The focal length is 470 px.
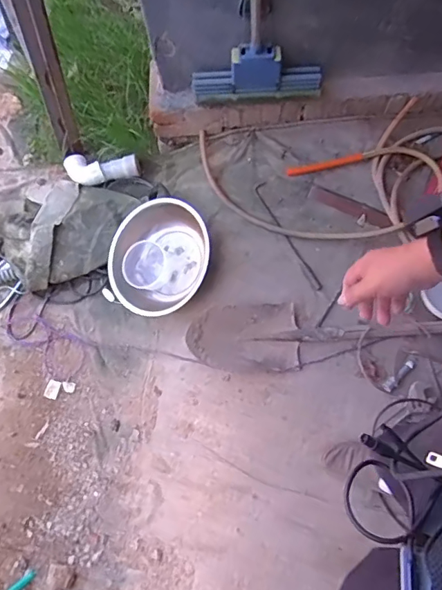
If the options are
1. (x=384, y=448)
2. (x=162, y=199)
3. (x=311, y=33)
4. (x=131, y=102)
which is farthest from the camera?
(x=131, y=102)

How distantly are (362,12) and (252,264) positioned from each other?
0.724 metres

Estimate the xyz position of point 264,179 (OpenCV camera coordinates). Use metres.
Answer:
(0.138, -0.368, 1.489)

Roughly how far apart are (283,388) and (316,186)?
0.625m

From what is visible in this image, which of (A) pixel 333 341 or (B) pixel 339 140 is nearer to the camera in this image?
(A) pixel 333 341

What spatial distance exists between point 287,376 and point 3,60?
1.495 m

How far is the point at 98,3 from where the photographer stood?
6.211 ft

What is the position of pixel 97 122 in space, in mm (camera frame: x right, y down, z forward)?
(-414, -580, 1579)

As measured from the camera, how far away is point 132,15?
1.853 metres

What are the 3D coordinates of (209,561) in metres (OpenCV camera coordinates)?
(-0.028, 0.669, 1.195)

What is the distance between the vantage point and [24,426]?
1.430 metres

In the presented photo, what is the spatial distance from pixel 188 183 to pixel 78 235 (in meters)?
0.405

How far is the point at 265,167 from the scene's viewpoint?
1.498 m

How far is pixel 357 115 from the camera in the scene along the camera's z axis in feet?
4.736

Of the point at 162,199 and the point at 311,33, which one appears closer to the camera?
the point at 311,33

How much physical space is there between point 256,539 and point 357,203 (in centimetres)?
96.9

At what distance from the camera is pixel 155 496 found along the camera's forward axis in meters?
1.306

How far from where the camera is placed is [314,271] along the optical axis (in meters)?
1.391

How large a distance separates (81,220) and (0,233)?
0.294 meters

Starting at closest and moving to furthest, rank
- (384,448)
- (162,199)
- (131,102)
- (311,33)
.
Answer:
(384,448) < (311,33) < (162,199) < (131,102)

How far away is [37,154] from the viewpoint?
1.718m

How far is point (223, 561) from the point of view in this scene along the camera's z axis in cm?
118.2
